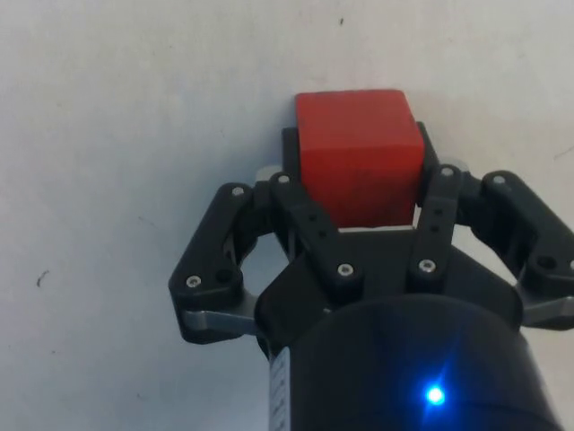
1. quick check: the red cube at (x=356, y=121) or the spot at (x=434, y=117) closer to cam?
the red cube at (x=356, y=121)
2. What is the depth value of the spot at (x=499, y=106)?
roughly 265 mm
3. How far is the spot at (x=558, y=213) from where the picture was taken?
roughly 311 mm
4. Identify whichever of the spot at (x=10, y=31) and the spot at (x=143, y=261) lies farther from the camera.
the spot at (x=143, y=261)
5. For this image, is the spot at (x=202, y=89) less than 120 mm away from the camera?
no
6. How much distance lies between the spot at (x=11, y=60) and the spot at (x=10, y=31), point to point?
roughly 13 mm
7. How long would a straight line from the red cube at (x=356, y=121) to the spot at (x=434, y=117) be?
roughly 58 mm
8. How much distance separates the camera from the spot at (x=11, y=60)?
roughly 238 mm
